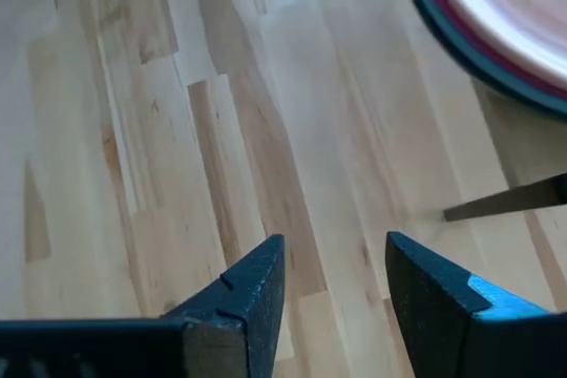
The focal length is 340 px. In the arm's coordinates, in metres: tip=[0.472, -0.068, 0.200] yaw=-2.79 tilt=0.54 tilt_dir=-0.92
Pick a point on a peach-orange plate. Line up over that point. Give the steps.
Peach-orange plate: pixel (537, 68)
Where the gripper would land: (356, 245)
Offset right in the image: about 0.068 m
Offset up in the image: about 0.059 m
Image right, in the arm's axes = (cos(yaw), sin(yaw)) = (cos(-2.79), sin(-2.79)) = (-0.939, -0.344)
Image up, in the arm's axes = (-sin(yaw), cos(yaw)) = (0.344, -0.939)
Move = offset right * image right + offset up * image up = 0.068 * (-0.939, -0.344) + 0.059 * (0.344, -0.939) = (-0.044, -0.079) m
Target = tip + move = (0.472, -0.068) + (-0.044, -0.079) = (0.428, -0.147) m
Length of the move = sqrt((-0.044)^2 + (-0.079)^2) = 0.090 m
Lined up before moving (within 0.02 m)? 0.090 >= 0.02, so no
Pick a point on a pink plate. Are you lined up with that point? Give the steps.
Pink plate: pixel (565, 37)
Where the gripper would land: (356, 245)
Offset right in the image: about 0.087 m
Offset up in the image: about 0.079 m
Image right, in the arm's axes = (cos(yaw), sin(yaw)) = (cos(-2.79), sin(-2.79)) = (-0.939, -0.344)
Image up, in the arm's axes = (-sin(yaw), cos(yaw)) = (0.344, -0.939)
Move = offset right * image right + offset up * image up = 0.087 * (-0.939, -0.344) + 0.079 * (0.344, -0.939) = (-0.055, -0.104) m
Target = tip + move = (0.472, -0.068) + (-0.055, -0.104) = (0.417, -0.172) m
Length of the move = sqrt((-0.055)^2 + (-0.104)^2) = 0.118 m
Lined up (within 0.02 m)? 0.118 >= 0.02, so no
